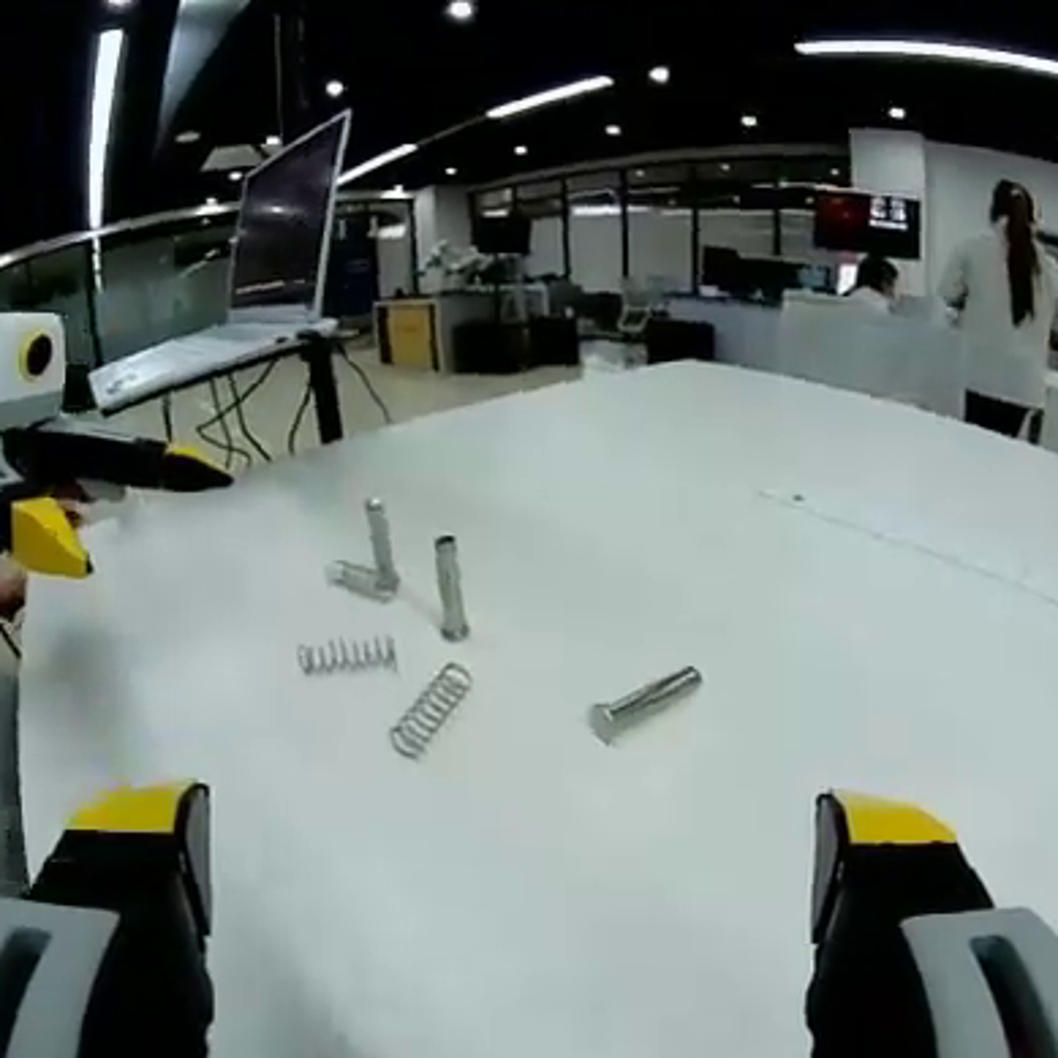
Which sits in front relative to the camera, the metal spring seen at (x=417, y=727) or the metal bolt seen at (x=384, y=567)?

The metal spring

